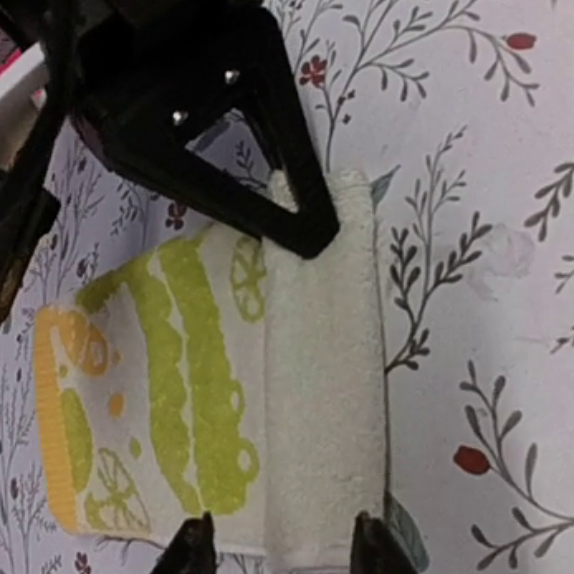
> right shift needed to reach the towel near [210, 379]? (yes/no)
No
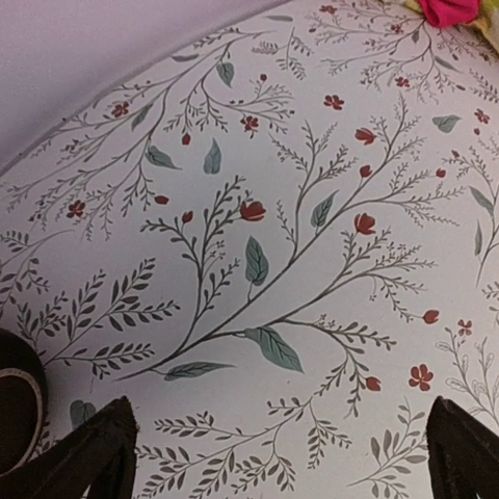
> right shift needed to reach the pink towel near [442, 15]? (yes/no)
Yes
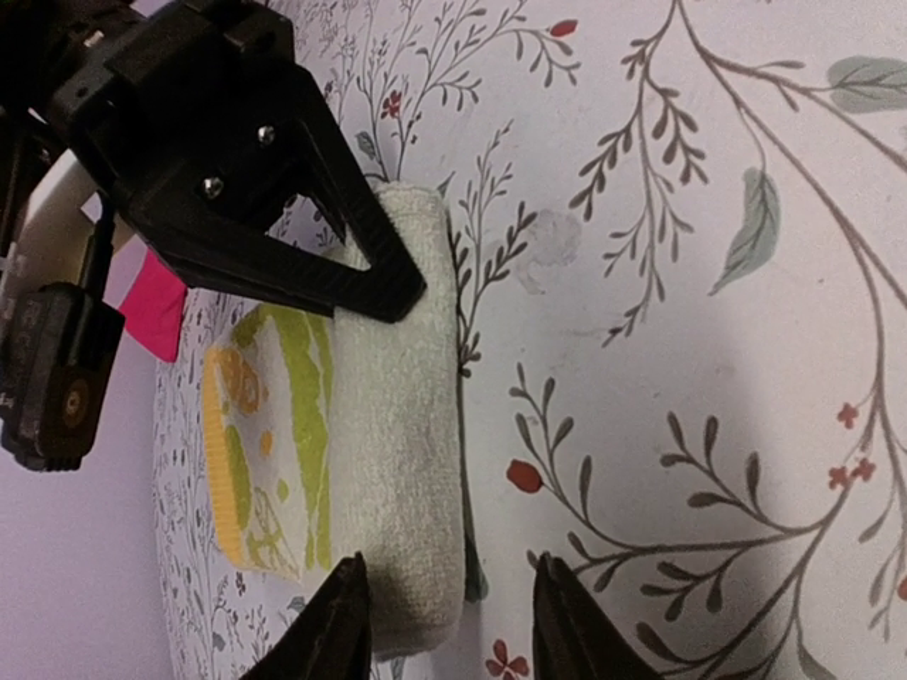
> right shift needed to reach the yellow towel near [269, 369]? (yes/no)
No
